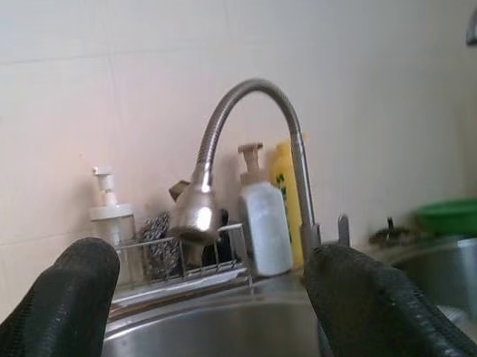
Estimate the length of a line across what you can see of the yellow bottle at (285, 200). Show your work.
Actual size ~ 18.6 cm
Edges: (277, 145), (295, 267)
Apparent size = sqrt((295 - 277)**2 + (267 - 145)**2) = 123 px
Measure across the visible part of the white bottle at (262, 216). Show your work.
Actual size ~ 18.6 cm
Edges: (250, 144), (273, 275)
Apparent size = sqrt((273 - 250)**2 + (275 - 144)**2) = 133 px
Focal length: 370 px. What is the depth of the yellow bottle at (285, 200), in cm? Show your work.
Depth = focal length * actual size / apparent size = 370 * 18.6 / 123 = 56.0 cm
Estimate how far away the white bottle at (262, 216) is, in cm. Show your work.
Depth = focal length * actual size / apparent size = 370 * 18.6 / 133 = 51.7 cm
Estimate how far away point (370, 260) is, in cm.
8.0
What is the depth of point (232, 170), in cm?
56.5
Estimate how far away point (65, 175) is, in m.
0.498
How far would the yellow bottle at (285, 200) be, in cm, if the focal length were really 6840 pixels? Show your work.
Depth = focal length * actual size / apparent size = 6840 * 18.6 / 123 = 1034.3 cm
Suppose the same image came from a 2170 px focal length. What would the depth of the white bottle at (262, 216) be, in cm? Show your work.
Depth = focal length * actual size / apparent size = 2170 * 18.6 / 133 = 303.5 cm
